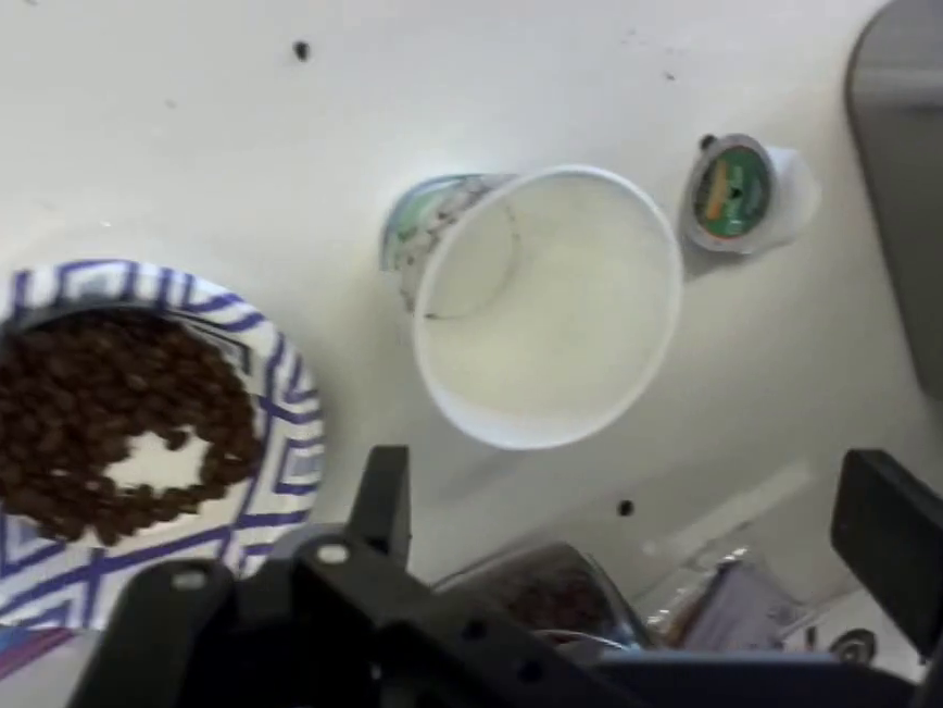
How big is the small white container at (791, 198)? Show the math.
Physical size ≈ 5.4 cm
Edge pixels: (688, 180), (810, 220)
Size in pixels = √((810 − 688)² + (220 − 180)²) = 128 px
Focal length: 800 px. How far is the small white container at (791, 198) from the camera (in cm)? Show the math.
Distance = focal length × physical size / size in pixels = 800 × 5.4 / 128 = 33.8 cm
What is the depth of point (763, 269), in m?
0.396
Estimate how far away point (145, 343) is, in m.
0.306
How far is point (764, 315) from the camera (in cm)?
40.7
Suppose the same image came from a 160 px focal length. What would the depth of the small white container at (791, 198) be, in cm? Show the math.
Distance = focal length × physical size / size in pixels = 160 × 5.4 / 128 = 6.8 cm
